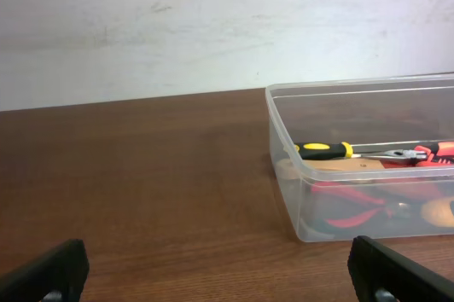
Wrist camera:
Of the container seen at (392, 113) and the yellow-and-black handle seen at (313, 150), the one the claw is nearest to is the yellow-and-black handle.
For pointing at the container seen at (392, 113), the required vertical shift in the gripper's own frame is down.
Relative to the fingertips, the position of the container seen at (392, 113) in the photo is higher.
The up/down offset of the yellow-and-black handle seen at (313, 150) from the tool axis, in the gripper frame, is 3.3 inches down.
